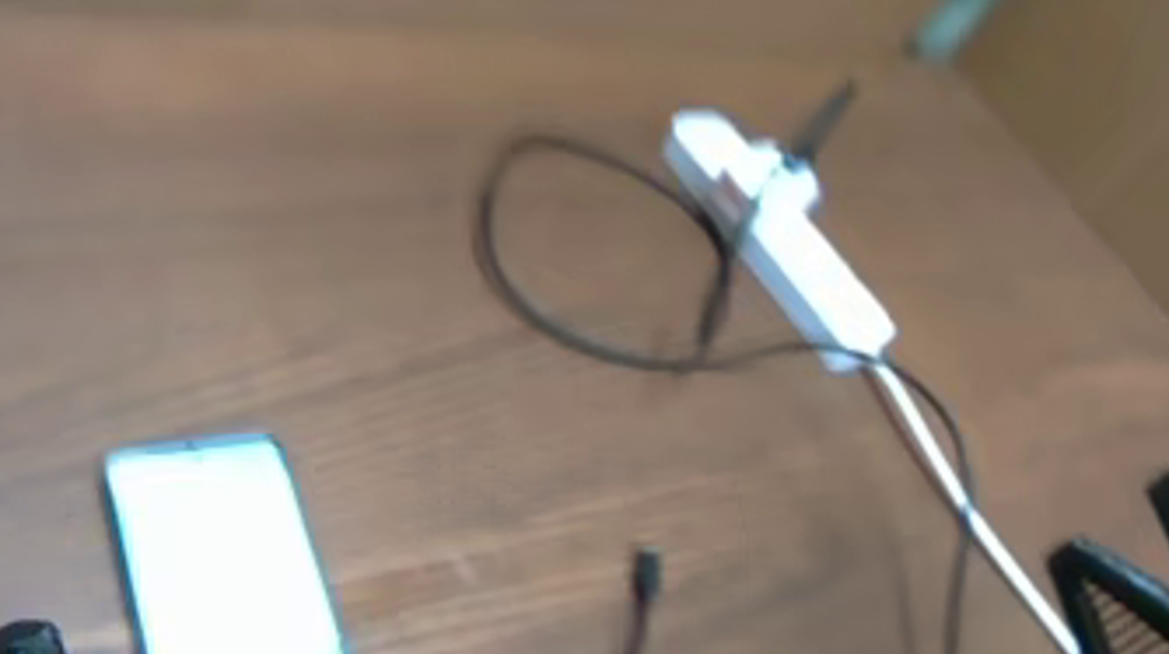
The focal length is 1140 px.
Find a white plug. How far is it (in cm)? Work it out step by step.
Pixel: (736, 173)
Edges: (695, 111), (882, 350)
Apparent span = √((882 - 695)² + (350 - 111)²) = 303 px
Actual span ≈ 21.6 cm
Depth = focal length · actual span / apparent span = 1140 · 21.6 / 303 = 81.3 cm
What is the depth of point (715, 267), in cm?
75.4
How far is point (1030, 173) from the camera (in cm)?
106.7
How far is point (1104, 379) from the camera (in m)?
0.887
